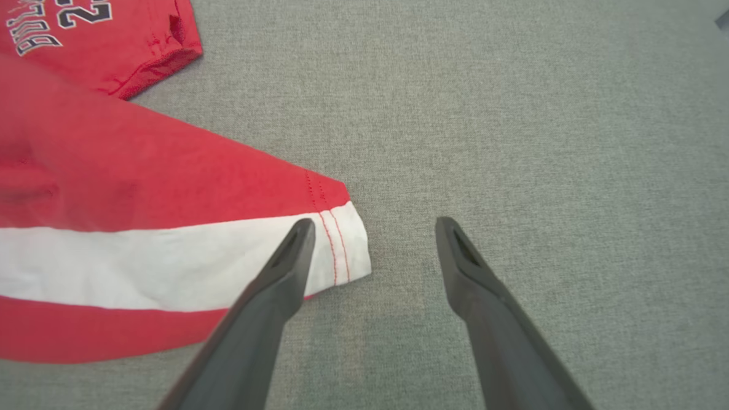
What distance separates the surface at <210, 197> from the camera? 12.9cm
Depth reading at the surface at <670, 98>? 20.2cm
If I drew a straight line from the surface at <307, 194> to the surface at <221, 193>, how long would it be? 3.7cm
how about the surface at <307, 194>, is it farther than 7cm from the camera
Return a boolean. true
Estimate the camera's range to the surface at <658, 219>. 17.3cm
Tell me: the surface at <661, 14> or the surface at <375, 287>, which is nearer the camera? the surface at <375, 287>
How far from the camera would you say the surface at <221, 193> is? 13.1cm
